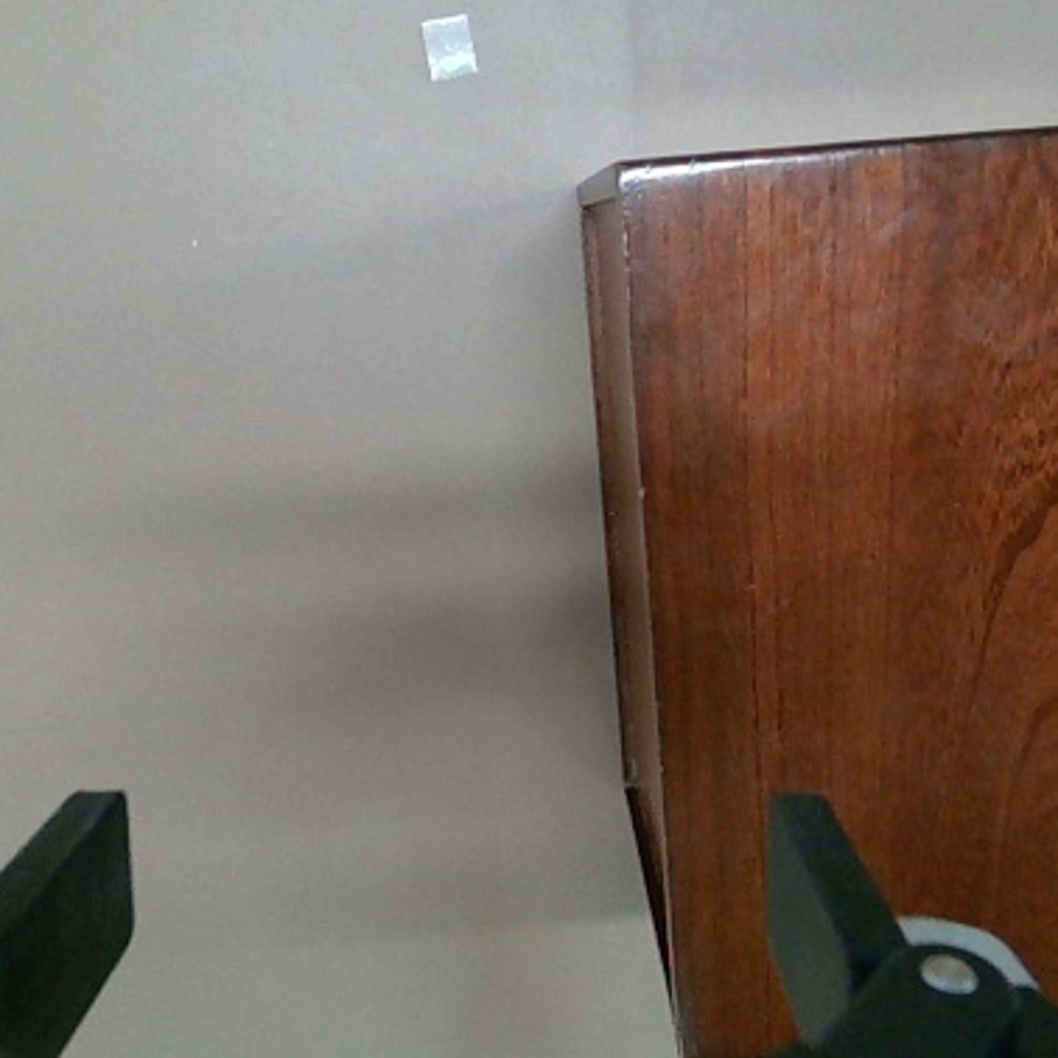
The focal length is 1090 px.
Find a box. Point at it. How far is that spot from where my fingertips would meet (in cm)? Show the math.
Where the fingertips would meet: pixel (450, 819), depth ≈ 16.4 cm
Box: pixel (986, 569), depth ≈ 38.5 cm
Ahead = object depth − fingertip depth = 38.5 − 16.4 = 22.1 cm
Right of the fingertips ≈ 17.7 cm
Down from the fingertips ≈ -0.5 cm
Total distance = √(ahead² + right² + down²) = √(22.1² + 17.7² + (-0.5)²) = 28.3 cm
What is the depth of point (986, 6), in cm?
55.4
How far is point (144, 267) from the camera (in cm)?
56.9
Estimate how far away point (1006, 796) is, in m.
0.400
